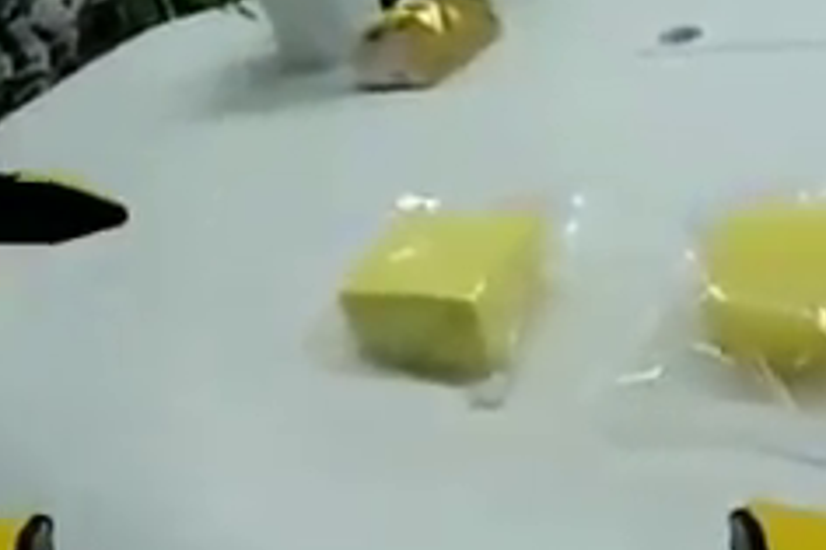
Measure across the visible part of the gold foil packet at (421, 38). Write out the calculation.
Actual span ≈ 15.4 cm
Edge pixels: (359, 76), (485, 1)
Apparent span = √((485 - 359)² + (76 - 1)²) = 147 px
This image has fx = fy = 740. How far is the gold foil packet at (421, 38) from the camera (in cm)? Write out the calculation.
Distance from the camera = focal length × actual span / apparent span = 740 × 15.4 / 147 = 77.5 cm
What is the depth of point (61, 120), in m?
1.342
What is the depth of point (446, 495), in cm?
28.3
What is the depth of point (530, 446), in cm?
29.0
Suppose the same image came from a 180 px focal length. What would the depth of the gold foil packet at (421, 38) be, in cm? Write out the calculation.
Distance from the camera = focal length × actual span / apparent span = 180 × 15.4 / 147 = 18.9 cm
